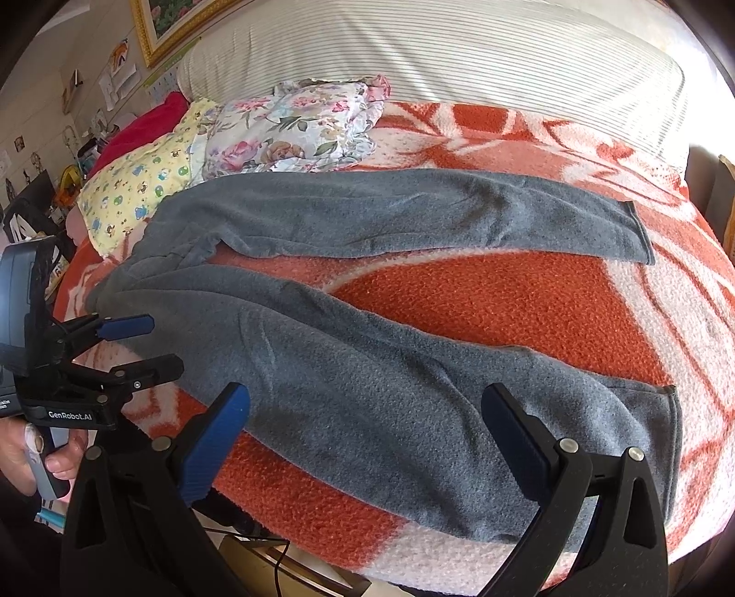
[INFO] measured depth of the spot at column 376, row 543: 0.128 m
[INFO] sensor-to-spot at column 417, row 314 distance: 0.229 m
[INFO] the spot at column 486, row 281 camera distance: 0.238 m
[INFO] far object the spot at column 364, row 158 vs the spot at column 318, row 501: the spot at column 364, row 158
[INFO] viewer distance to the spot at column 355, row 520: 0.140 m
[INFO] estimated depth of the spot at column 462, row 125: 0.480 m
